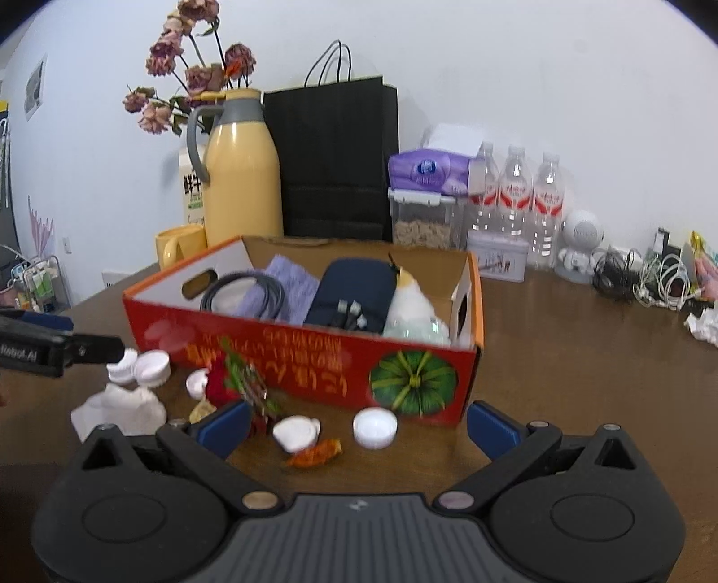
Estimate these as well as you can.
between the filled red box at pixel (314, 359) and the surface at (347, 286) which is further from camera
Return JSON. -> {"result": "surface at (347, 286)"}
The crumpled tissue at pixel (119, 411) to the filled red box at pixel (314, 359), how far, in centimeters? Return JSON. -> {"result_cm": 17.1}
Depth reading at the surface at (396, 145), in centimeters? Return JSON. -> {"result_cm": 54.1}
How far does the camera sit from the crumpled tissue at pixel (119, 411), in centimeters? Return JSON. -> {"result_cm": 21.3}
From the surface at (347, 286), how far is the surface at (390, 290), in centimeters? Return JSON. -> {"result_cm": 4.0}
i need the depth for the surface at (449, 327)
Give it in centimeters. Return JSON. -> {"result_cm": 36.6}
